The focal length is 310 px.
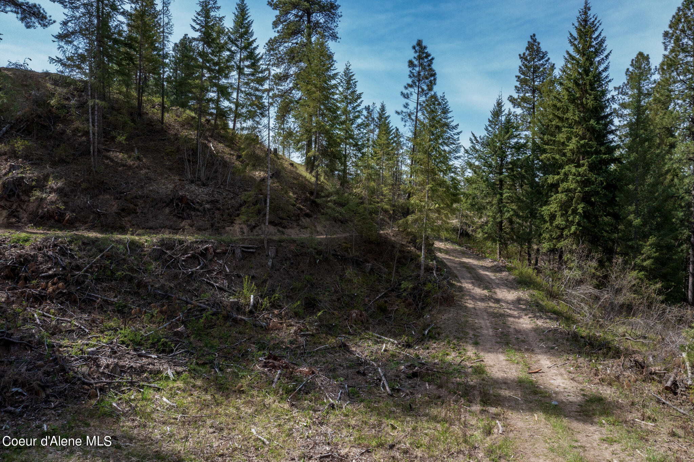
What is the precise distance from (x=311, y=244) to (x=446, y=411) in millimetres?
12947

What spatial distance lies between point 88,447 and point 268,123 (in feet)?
48.4

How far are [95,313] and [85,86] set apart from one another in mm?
19222

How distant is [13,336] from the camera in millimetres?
8875

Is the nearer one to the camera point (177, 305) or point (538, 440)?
point (538, 440)

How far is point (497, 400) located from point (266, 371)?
309 inches

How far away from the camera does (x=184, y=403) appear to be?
8.57m

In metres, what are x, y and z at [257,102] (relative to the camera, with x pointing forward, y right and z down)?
(16.91, -4.85, -6.98)

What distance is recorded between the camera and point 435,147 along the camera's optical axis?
1947cm

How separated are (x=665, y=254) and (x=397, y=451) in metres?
26.4

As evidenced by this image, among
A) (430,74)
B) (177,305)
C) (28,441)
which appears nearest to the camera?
(28,441)

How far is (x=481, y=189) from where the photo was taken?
27.4 m

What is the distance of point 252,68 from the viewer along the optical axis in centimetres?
2723

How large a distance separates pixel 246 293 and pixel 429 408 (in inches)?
382

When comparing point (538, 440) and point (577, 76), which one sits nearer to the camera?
point (538, 440)

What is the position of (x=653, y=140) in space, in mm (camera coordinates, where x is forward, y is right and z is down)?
(23828, 23355, -6889)

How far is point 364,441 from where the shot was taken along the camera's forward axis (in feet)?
26.3

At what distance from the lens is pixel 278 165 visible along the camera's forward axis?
22.2m

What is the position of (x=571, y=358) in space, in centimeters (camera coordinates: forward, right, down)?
(1297, 933, 531)

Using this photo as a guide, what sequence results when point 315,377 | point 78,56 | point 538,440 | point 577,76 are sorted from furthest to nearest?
point 577,76 > point 78,56 > point 315,377 > point 538,440

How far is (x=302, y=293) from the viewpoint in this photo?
1728 centimetres

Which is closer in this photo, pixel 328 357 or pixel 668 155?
pixel 328 357

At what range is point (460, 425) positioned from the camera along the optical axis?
8.91m
